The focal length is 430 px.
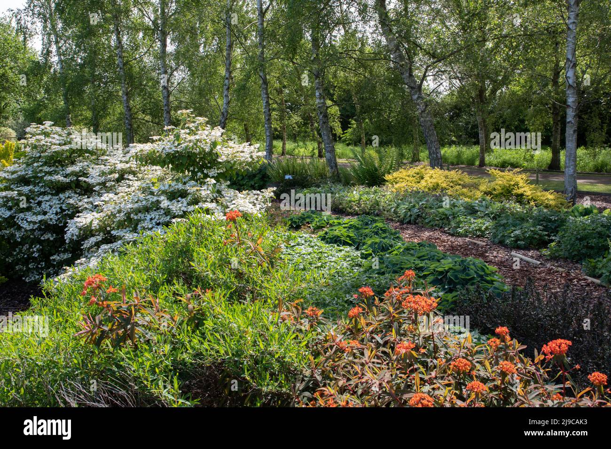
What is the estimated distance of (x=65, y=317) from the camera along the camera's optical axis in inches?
105

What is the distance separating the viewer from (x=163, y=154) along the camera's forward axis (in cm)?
598

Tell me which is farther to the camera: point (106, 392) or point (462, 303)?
point (462, 303)

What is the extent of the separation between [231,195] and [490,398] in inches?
172

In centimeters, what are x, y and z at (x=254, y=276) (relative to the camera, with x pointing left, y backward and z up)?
(35, -297, -36)

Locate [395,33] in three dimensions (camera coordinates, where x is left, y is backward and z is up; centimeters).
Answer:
(-216, -1038, 460)

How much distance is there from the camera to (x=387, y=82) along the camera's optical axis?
11.5m

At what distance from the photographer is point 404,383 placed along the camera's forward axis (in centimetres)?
202

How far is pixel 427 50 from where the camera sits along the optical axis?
11.0 m

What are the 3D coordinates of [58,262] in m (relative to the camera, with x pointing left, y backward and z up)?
(4.08, -7.13, -0.62)

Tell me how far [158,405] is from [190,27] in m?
16.8

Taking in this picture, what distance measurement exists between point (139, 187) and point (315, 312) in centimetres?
474

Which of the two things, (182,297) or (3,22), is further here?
(3,22)

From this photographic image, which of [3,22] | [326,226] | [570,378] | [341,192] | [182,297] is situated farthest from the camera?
[3,22]

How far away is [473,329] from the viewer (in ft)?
10.5

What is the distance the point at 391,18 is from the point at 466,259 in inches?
329

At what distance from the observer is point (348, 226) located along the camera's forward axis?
6.06 metres

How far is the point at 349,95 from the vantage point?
21.2 metres

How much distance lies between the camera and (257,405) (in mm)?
2078

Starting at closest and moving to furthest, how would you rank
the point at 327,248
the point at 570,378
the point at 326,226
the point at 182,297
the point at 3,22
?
the point at 570,378, the point at 182,297, the point at 327,248, the point at 326,226, the point at 3,22

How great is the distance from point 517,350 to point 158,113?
757 inches

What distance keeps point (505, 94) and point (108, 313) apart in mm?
18171

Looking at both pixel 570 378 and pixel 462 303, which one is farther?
pixel 462 303
